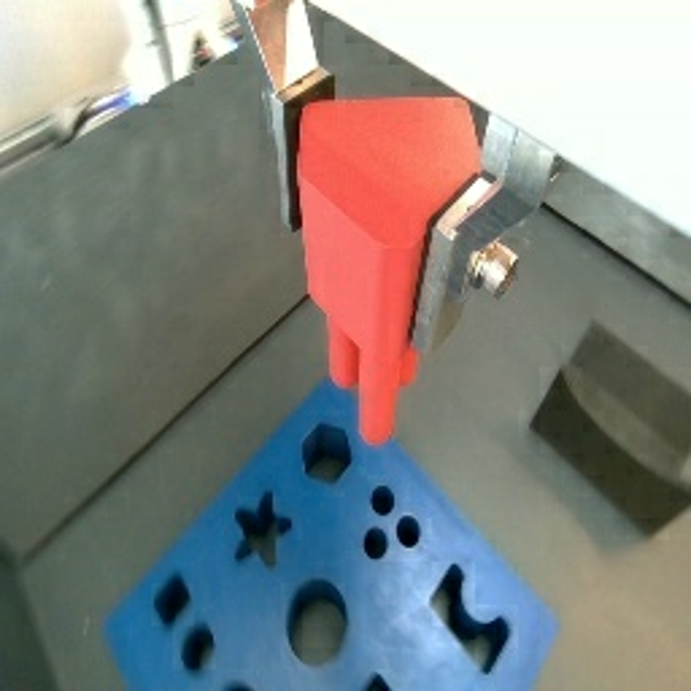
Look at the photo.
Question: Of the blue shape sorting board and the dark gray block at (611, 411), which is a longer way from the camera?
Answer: I think the dark gray block.

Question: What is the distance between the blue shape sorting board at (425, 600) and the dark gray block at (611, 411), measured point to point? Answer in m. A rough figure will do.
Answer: I'd say 0.20 meters.

